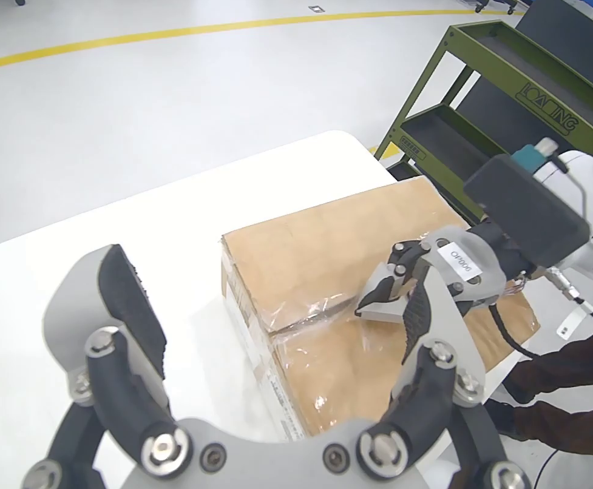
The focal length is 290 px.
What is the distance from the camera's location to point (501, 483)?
62 millimetres

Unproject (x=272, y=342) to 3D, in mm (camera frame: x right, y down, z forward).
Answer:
(-21, 88, 256)

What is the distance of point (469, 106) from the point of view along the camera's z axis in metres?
1.349

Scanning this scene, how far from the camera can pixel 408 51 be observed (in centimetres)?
248.9

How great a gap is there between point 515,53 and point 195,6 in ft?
7.169

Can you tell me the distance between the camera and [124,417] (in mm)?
61

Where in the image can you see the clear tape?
(303,318)

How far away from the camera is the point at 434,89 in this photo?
7.190ft

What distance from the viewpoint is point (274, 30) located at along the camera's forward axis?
216.2 cm

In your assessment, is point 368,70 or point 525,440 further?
point 368,70

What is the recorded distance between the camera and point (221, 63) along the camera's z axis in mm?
1796

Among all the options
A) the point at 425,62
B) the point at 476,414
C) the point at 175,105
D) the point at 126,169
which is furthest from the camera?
the point at 425,62

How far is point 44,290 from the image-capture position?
14.69 inches

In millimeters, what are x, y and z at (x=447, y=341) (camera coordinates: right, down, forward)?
(47, 30, 91)

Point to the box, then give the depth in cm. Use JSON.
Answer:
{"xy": [289, 246], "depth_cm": 31.3}

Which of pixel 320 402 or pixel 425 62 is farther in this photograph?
pixel 425 62

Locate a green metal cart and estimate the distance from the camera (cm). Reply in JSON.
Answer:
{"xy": [507, 90], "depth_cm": 75.6}

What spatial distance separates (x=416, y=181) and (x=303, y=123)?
1406mm

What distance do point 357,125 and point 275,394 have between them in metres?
1.769

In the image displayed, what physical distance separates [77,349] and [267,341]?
0.194m
